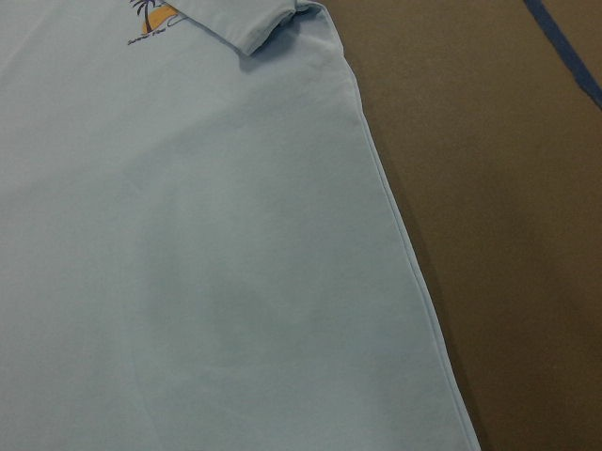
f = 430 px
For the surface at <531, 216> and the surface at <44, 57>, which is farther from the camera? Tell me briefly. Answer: My answer is the surface at <44, 57>.
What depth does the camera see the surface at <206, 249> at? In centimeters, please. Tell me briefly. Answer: 30 cm.
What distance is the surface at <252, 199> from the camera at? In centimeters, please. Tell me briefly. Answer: 30 cm from the camera.
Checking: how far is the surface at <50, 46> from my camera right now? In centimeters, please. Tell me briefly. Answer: Approximately 44 cm.
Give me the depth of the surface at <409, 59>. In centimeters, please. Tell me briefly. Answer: The surface at <409, 59> sits about 31 cm away.
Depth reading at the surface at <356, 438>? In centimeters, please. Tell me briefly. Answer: It's about 23 cm away.
